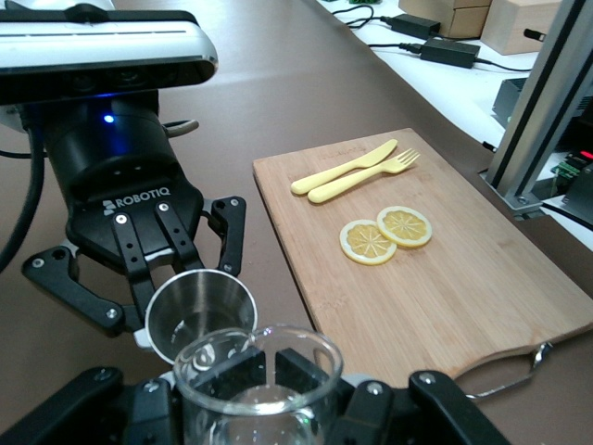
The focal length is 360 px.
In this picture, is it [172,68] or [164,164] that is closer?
[172,68]

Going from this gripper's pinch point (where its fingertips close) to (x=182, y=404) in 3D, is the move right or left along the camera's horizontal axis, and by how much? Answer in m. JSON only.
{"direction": "left", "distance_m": 0.024}

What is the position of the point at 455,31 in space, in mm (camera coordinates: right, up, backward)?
(348, 427, -790)

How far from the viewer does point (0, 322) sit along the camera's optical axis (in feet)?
1.102

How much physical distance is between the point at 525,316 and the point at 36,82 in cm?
37.5

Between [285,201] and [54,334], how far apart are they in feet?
0.852

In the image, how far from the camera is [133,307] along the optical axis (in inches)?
7.71

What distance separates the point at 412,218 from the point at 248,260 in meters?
0.180

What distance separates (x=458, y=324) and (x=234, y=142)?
388 millimetres

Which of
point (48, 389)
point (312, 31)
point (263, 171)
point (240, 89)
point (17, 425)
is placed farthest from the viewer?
point (312, 31)

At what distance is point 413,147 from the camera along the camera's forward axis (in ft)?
1.578

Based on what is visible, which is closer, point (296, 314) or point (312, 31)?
point (296, 314)

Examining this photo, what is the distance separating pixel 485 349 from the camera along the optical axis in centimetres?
28.5

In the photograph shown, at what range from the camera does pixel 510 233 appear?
1.219 feet

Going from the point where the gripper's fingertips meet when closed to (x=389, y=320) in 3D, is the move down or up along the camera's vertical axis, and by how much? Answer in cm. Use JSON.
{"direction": "down", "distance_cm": 2.2}

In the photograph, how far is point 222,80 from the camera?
2.257ft

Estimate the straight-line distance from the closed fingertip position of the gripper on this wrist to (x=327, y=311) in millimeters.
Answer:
155

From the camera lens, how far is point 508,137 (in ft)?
1.296

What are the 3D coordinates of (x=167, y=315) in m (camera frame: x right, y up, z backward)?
(-0.062, -0.043, -0.169)

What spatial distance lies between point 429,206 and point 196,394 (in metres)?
0.356

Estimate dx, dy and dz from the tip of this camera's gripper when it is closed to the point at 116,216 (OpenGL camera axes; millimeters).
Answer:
(-98, 64, -48)

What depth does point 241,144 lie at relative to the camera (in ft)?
1.746

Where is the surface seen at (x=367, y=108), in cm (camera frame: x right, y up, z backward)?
(11.3, 19.1, -59.4)

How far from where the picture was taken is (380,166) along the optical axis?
44.1cm

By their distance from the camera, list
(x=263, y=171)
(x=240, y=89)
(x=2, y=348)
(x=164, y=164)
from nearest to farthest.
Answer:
(x=164, y=164)
(x=2, y=348)
(x=263, y=171)
(x=240, y=89)

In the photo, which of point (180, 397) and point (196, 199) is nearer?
point (180, 397)

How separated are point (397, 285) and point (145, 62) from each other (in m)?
0.264
